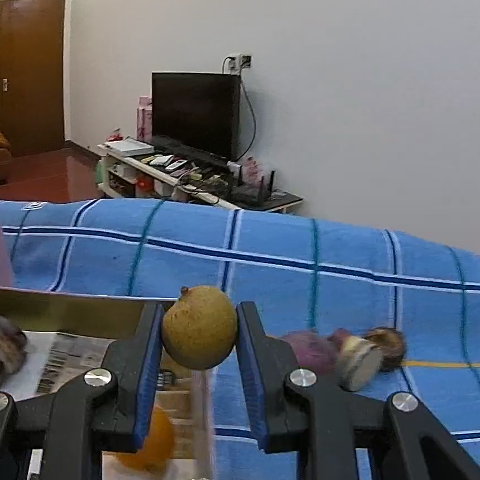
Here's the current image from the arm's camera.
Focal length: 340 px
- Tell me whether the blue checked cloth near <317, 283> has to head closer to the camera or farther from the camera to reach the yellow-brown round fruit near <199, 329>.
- Closer.
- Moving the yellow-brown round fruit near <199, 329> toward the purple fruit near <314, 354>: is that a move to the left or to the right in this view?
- Right.
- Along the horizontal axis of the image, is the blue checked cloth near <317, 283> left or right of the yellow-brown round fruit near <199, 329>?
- Right.
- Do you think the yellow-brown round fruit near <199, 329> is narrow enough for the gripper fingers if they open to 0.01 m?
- No.
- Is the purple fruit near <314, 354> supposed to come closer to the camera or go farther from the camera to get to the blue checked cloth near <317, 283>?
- Farther.
